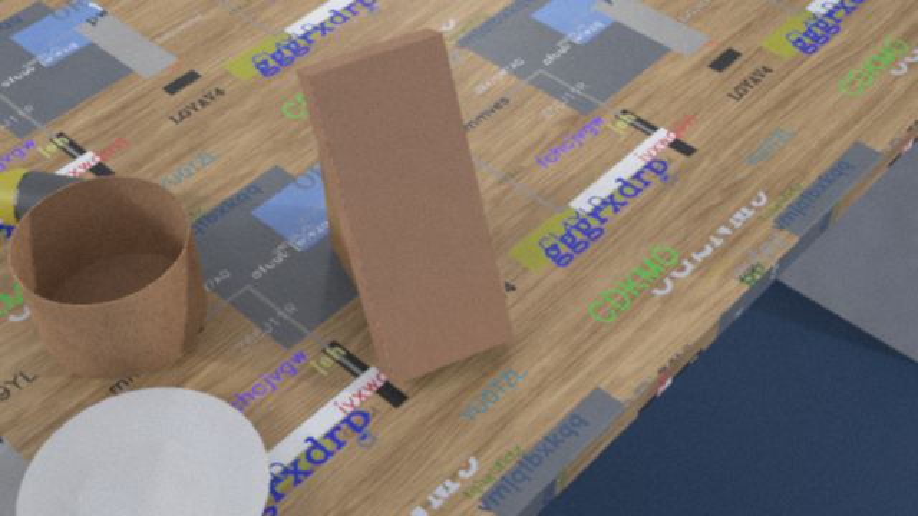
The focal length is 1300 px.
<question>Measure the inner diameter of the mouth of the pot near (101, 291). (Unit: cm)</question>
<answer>12cm</answer>
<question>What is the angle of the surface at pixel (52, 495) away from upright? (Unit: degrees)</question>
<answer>72°</answer>
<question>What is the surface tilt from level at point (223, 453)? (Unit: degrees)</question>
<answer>24°</answer>
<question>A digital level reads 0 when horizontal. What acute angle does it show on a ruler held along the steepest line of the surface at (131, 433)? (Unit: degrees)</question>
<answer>26°</answer>
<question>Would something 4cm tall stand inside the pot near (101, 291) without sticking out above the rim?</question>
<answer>yep</answer>
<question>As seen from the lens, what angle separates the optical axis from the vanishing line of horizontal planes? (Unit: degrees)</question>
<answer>48°</answer>
